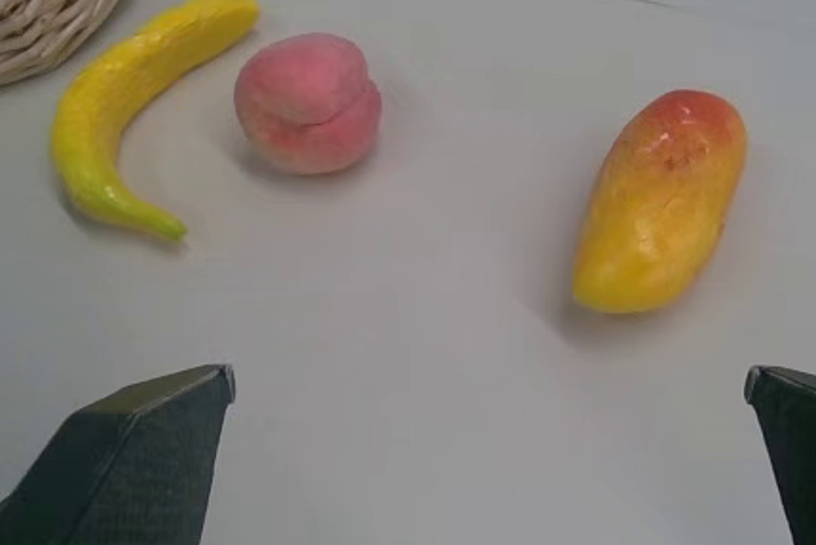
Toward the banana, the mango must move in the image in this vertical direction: up.
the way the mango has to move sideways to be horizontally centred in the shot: left.
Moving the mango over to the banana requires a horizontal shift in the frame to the left.
